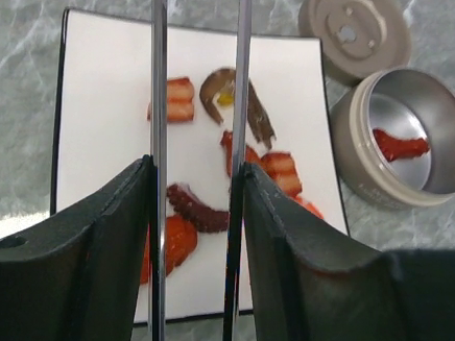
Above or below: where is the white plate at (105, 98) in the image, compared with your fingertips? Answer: above
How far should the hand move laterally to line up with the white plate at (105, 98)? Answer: 7.2 centimetres left
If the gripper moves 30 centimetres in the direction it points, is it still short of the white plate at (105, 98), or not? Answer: no
